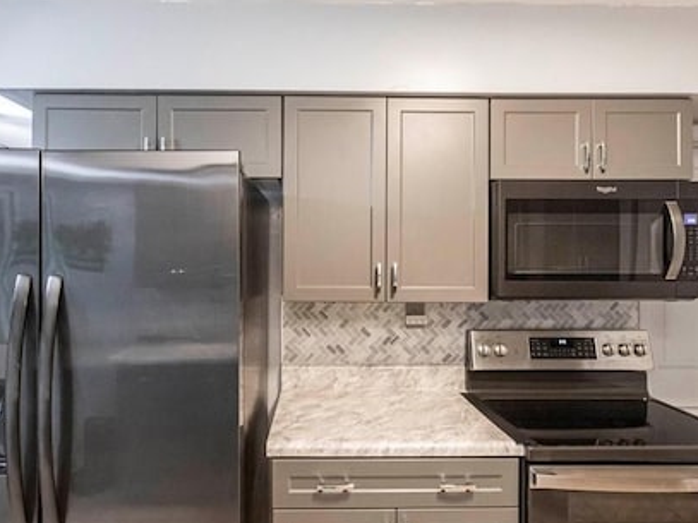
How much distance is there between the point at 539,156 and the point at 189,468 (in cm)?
164

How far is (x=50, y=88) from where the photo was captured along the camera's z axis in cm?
198

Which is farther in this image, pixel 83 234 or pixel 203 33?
pixel 203 33

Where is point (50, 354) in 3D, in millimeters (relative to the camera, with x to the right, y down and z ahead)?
(-854, 265, 1542)

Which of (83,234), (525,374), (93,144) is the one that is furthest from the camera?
(525,374)

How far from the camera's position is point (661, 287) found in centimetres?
213

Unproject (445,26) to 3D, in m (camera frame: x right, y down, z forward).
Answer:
(0.35, -0.87, 2.08)

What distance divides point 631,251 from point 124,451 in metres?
1.90

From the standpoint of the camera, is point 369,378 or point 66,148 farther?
point 369,378

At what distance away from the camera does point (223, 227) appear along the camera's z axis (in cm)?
162

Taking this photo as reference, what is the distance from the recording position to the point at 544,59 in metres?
2.10

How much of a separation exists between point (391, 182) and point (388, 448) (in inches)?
37.6

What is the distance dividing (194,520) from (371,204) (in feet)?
4.01

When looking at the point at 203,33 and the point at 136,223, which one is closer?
the point at 136,223

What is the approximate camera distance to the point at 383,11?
6.80ft

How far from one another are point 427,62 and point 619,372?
5.00 feet

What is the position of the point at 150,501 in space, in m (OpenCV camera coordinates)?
(-0.59, 0.71, 1.60)

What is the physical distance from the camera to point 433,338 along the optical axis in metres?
2.47

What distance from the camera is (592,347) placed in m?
2.40

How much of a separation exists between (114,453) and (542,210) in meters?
1.69

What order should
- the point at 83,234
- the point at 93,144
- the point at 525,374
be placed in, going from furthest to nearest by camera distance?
1. the point at 525,374
2. the point at 93,144
3. the point at 83,234

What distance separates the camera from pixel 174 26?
2.01 m

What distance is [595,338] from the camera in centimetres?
241
